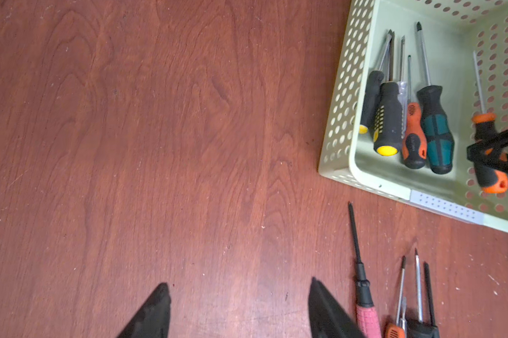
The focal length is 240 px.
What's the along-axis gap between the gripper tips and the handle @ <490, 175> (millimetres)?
around 154 mm
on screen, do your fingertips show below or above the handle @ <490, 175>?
below
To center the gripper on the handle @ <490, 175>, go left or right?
right
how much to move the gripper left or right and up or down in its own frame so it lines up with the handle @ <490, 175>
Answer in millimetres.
right by 262 mm and down by 50 mm
